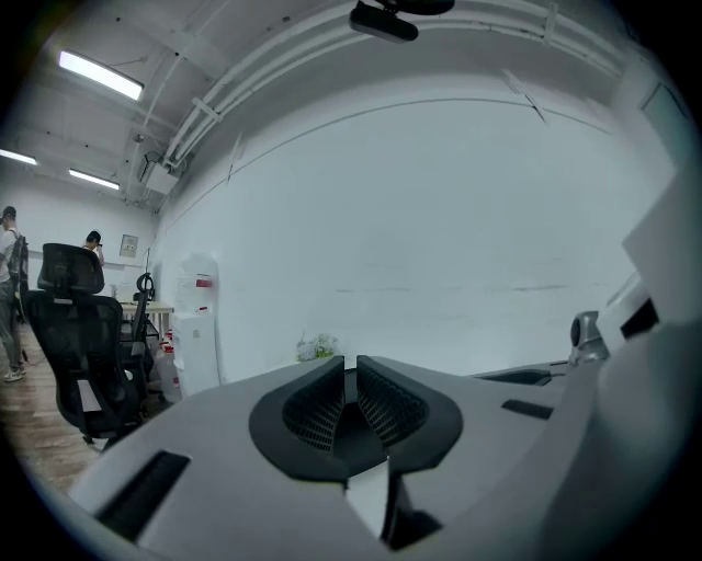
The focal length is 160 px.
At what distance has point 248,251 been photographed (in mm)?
976

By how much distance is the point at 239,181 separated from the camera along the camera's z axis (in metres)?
1.142

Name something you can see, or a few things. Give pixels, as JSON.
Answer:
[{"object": "office chair", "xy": [83, 350]}]

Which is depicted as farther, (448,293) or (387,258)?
(387,258)

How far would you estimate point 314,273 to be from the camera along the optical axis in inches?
30.05

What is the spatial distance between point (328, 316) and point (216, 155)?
8.184 ft

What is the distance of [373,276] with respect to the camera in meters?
0.658

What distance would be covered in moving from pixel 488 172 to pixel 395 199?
0.433 metres

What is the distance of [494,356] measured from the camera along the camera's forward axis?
1.493ft

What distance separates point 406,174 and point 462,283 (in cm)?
51.0

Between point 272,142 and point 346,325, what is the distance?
1452 millimetres

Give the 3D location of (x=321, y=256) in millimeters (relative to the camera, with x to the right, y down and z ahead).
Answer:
(-125, -95, 755)

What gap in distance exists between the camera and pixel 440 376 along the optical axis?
0.064 m

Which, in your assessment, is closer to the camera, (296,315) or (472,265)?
(472,265)

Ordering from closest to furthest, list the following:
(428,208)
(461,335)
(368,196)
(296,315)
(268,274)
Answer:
(461,335) → (428,208) → (368,196) → (296,315) → (268,274)

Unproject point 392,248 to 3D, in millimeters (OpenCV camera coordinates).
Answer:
(171, -117, 639)

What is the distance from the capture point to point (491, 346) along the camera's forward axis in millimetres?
464

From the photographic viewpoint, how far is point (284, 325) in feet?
2.656
